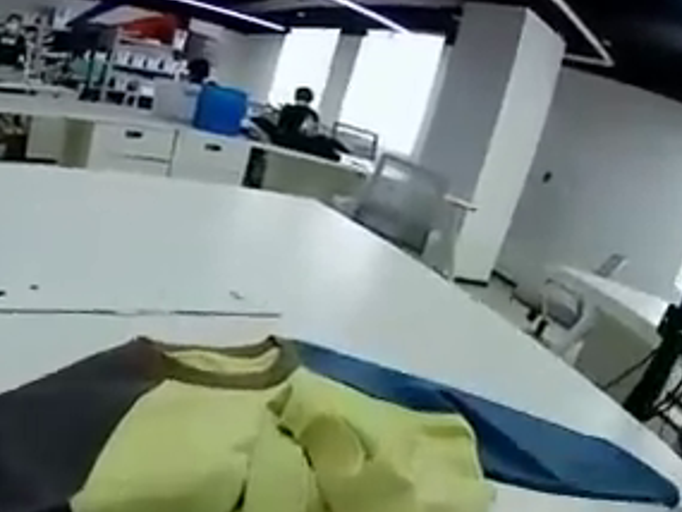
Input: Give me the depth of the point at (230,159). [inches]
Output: 97.3 inches
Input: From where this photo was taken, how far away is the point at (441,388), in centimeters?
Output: 42.5 centimeters
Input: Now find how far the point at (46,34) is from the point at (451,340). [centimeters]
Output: 628.2 centimeters
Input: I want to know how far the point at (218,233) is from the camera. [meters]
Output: 0.691 meters
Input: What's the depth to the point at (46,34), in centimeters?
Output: 494.5 centimeters
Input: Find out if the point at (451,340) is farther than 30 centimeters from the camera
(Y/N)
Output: Y
